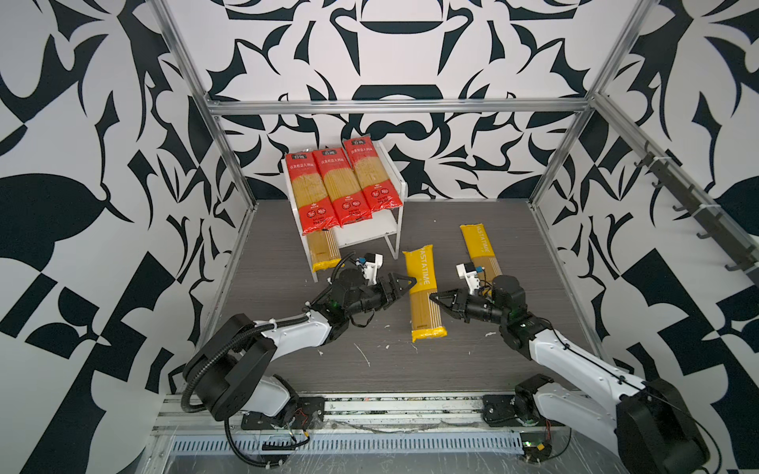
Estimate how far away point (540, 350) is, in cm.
58.1
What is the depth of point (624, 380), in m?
0.463
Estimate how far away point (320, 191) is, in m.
0.767
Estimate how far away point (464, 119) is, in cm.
102.5
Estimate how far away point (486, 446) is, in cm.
71.4
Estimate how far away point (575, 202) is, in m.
1.042
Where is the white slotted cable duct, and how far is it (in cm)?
(351, 441), 72.1 cm
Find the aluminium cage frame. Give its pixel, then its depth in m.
(699, 205), 0.603 m
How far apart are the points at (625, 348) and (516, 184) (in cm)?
66.8
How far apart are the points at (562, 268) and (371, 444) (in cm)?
87.4
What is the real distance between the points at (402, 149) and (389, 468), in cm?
95.1
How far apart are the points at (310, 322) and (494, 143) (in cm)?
89.5
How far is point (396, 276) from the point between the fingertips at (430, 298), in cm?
12.0
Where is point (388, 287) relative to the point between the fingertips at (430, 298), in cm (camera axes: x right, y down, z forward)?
-11.2, -3.8, -5.9
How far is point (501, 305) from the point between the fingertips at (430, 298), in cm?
18.5
